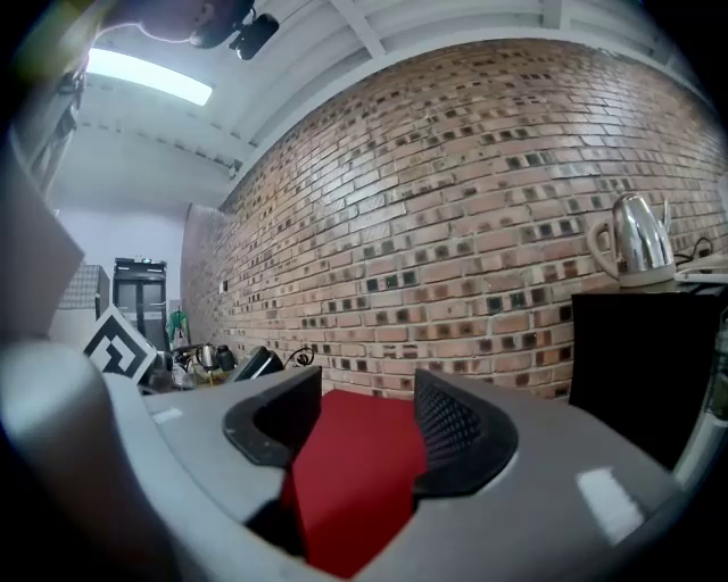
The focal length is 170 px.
Seen from the camera, point (245, 317) lies at a depth of 110.4 centimetres.
For point (238, 174) versus point (404, 380), closer to the camera is point (404, 380).
Comparing how far point (237, 337) and point (397, 299) are from the camera, the nearer is point (397, 299).
Ranking point (479, 192) and point (257, 298) by depth, the farther comes out as point (257, 298).
The vector from point (237, 337) to point (479, 192) has a length of 175.7 centimetres.
